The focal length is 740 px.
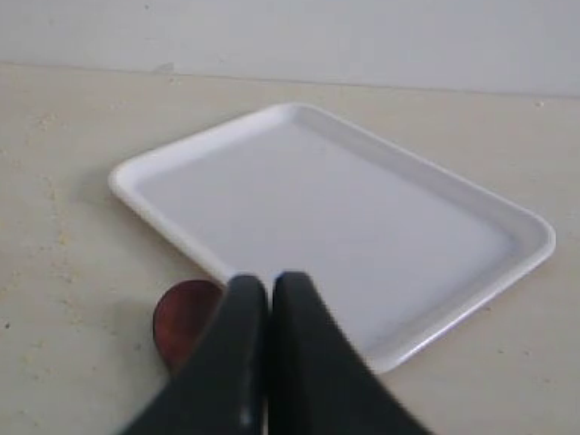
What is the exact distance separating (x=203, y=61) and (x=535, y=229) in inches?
13.87

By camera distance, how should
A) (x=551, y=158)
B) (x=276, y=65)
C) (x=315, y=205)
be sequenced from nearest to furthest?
1. (x=315, y=205)
2. (x=551, y=158)
3. (x=276, y=65)

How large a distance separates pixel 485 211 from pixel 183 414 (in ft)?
1.481

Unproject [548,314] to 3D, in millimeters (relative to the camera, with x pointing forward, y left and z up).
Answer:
(433, -145, -53)

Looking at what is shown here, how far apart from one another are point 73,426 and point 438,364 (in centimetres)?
18.3

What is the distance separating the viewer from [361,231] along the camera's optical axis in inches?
19.44

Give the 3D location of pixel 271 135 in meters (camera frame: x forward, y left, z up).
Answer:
(0.598, 0.015, 0.066)

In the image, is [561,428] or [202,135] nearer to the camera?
[561,428]

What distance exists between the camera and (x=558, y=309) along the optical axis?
0.436 metres

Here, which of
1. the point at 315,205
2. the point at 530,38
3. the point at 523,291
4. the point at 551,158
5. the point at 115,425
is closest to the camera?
the point at 115,425

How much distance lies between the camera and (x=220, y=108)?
64.4cm

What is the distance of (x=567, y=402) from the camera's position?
1.252ft

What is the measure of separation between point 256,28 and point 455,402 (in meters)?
0.402

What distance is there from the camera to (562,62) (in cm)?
64.6

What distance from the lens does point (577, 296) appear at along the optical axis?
0.445 metres

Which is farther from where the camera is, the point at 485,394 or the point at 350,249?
the point at 350,249

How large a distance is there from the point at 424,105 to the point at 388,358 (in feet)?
1.038

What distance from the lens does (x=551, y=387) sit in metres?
0.389

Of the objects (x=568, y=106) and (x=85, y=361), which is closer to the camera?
(x=85, y=361)

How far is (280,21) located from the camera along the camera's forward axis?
0.660 m

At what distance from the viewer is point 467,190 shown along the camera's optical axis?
0.521 metres

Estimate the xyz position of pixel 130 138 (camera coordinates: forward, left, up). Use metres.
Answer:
(0.597, 0.128, 0.063)

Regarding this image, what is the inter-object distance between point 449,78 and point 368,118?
0.097m
